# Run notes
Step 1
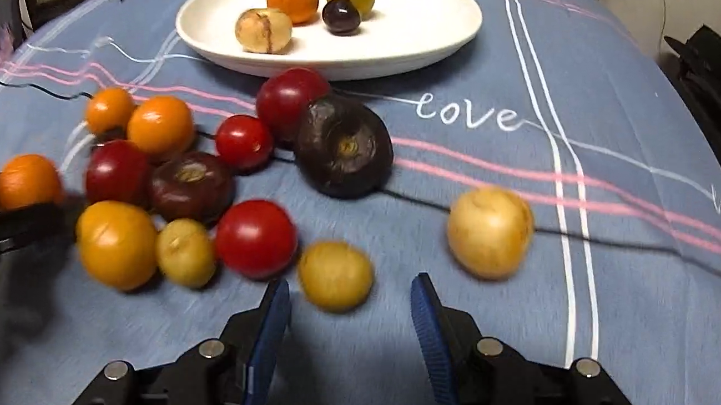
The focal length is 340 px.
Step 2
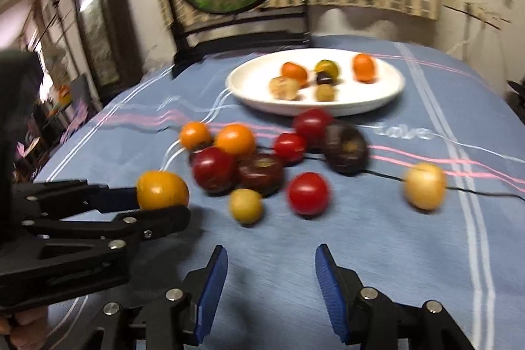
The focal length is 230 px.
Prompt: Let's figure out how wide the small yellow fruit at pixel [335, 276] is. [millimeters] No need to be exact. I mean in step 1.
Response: The width across the small yellow fruit at pixel [335, 276] works out to 29 millimeters.

